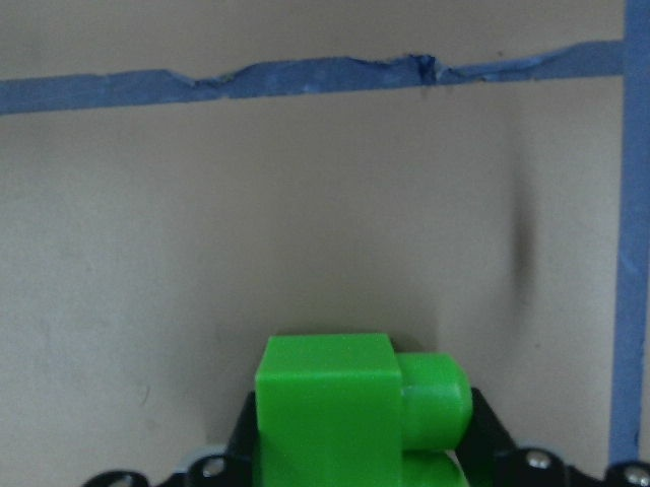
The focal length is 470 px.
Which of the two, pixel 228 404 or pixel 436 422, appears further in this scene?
pixel 228 404

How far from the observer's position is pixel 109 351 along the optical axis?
0.155 metres

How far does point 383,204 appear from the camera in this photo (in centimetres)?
14.6

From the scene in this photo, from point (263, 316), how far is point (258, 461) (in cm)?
4.4

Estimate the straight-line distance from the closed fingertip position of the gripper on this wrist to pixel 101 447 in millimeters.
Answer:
90

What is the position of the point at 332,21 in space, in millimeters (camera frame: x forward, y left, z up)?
(138, -2, 65)

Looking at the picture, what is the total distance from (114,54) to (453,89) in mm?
102

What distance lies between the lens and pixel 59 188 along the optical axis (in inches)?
5.81

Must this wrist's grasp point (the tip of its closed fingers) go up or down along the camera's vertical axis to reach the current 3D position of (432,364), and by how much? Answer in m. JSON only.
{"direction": "up", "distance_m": 0.023}

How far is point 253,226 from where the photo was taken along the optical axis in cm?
14.8

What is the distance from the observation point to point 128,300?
0.501ft

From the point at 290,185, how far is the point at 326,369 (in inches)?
2.24

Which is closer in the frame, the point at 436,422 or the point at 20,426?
the point at 436,422

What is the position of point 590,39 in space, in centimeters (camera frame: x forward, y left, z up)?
(13.6, -7.7, 6.0)

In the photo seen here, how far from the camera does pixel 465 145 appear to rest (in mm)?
142

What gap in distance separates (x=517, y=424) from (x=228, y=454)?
9.6 centimetres

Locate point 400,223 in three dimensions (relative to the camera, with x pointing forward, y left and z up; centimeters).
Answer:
(14.6, -2.3, 0.6)

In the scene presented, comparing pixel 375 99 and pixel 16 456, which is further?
pixel 16 456

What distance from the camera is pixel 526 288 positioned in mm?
148

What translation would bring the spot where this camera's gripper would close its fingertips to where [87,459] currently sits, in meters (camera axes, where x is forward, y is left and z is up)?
(0.002, 0.094, -0.017)

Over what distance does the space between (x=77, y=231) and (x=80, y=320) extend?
0.029 metres

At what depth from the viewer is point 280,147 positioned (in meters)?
0.144

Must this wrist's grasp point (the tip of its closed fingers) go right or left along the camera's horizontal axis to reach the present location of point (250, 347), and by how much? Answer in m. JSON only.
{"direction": "left", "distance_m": 0.037}

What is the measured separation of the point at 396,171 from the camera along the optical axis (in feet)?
0.472

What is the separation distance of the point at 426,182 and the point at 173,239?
0.081m
